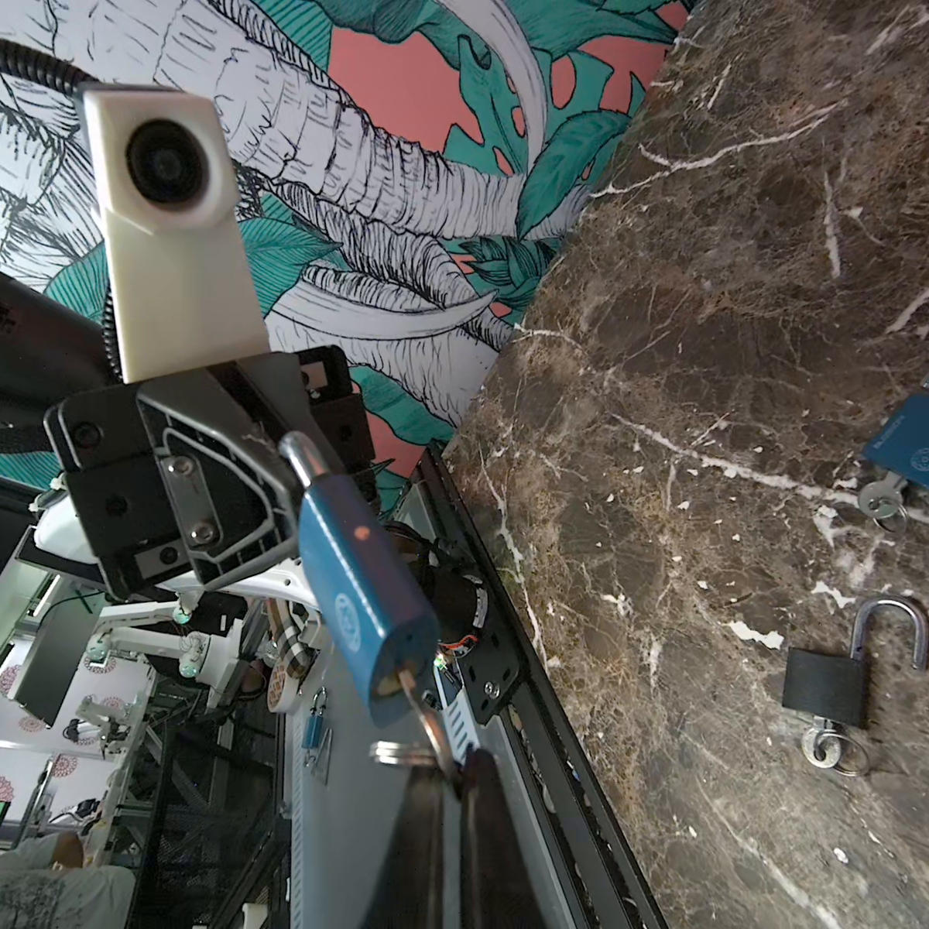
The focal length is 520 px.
- Which half of the photo should I crop off to keep the dark padlock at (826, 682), right or left?
- left
- If someone accidentally deleted half the image and the dark padlock survived, which half went, right or left?
- left
